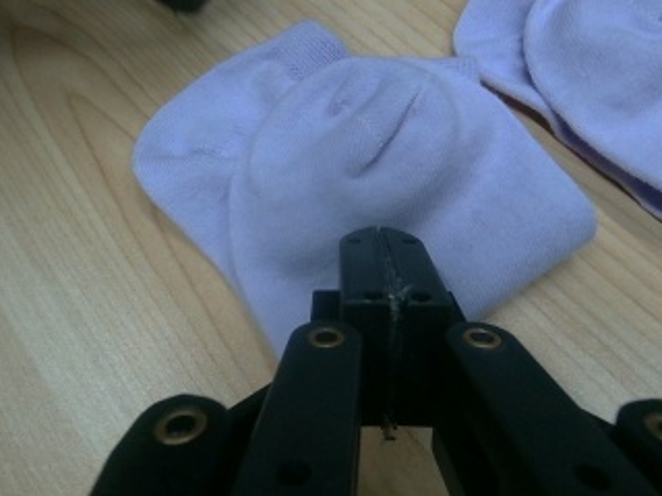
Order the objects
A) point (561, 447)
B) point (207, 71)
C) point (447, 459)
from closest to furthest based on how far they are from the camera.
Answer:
point (561, 447) < point (447, 459) < point (207, 71)

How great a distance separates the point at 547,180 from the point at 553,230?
0.042 ft

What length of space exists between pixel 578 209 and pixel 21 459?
143 millimetres

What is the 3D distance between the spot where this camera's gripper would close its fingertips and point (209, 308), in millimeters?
41

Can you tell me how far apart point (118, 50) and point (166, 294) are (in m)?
0.09

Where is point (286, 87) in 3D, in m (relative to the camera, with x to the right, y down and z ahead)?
(-0.013, -0.046, 0.129)

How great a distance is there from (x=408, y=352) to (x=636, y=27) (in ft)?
0.38

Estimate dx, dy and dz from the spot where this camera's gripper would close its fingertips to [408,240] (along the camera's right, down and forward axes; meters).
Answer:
(0.007, -0.008, -0.019)

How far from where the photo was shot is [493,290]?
0.10 metres

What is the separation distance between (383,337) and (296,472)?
0.105 feet

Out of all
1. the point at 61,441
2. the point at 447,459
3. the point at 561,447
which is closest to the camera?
the point at 561,447

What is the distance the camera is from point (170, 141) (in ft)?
0.42

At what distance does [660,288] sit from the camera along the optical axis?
11.6 cm

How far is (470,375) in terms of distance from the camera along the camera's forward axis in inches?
2.48

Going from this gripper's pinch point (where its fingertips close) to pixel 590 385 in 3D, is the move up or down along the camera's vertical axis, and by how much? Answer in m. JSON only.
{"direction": "down", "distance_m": 0.026}

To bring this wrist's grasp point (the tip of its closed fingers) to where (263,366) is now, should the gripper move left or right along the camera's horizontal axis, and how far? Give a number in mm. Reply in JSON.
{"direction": "left", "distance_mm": 25}

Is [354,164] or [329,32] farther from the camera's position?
[329,32]

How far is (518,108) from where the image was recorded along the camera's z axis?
13.7cm

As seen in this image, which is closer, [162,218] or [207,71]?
[162,218]

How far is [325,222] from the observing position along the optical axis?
103 millimetres

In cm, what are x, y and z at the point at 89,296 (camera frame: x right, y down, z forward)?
(-6.1, 1.2, 11.4)

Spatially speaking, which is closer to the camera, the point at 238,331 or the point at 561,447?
the point at 561,447

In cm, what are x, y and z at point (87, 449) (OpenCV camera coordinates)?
(-5.4, 4.5, 10.0)

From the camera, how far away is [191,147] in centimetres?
12.7

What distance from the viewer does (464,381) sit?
6.4cm

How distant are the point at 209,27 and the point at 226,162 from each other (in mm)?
59

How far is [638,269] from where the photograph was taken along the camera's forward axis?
11.8cm
